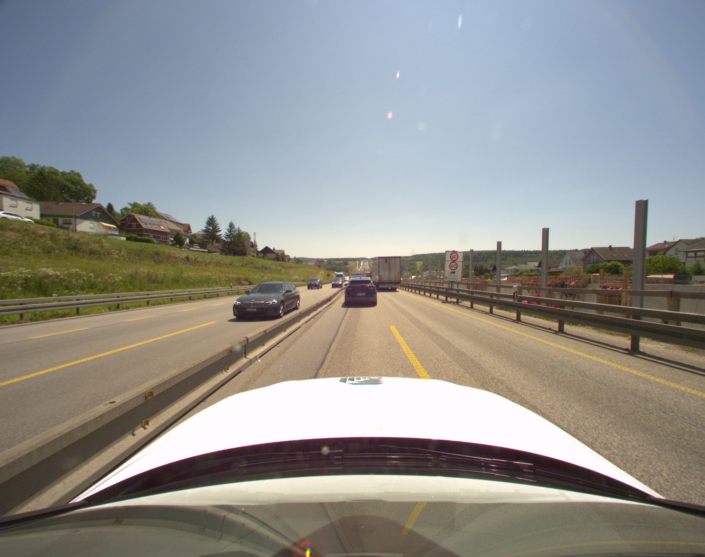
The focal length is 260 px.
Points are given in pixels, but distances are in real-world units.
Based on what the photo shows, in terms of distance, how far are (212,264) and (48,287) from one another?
64.8 metres

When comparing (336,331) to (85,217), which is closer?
(336,331)

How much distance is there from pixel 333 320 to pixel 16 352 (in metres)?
7.80

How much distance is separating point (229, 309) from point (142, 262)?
44563mm

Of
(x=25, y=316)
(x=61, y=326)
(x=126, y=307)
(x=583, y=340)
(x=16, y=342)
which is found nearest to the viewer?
(x=583, y=340)

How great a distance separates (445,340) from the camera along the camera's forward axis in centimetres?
645

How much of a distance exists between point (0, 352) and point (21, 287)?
11727 millimetres

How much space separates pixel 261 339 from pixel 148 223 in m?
97.4

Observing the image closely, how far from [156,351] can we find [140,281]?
20.5m

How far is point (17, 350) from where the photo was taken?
6.02 meters

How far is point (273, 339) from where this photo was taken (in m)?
6.07

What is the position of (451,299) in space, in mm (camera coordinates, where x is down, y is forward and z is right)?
(1513, 18153, 6459)

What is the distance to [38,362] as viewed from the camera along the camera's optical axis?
5122mm

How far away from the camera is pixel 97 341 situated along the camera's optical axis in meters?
6.88

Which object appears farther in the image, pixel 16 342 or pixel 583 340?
pixel 16 342

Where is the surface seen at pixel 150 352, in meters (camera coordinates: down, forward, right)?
(1.59, 5.63, -4.41)

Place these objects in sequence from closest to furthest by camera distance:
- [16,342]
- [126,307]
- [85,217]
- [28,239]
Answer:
[16,342], [126,307], [28,239], [85,217]

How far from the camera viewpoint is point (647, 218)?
9592mm

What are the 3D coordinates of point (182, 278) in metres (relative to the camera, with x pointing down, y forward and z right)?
(0.16, 27.01, -17.95)

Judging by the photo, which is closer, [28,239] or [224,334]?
[224,334]

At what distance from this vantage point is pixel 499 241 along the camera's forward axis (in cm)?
1956

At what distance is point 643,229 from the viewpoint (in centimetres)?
971

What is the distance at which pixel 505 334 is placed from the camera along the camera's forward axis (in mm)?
7001
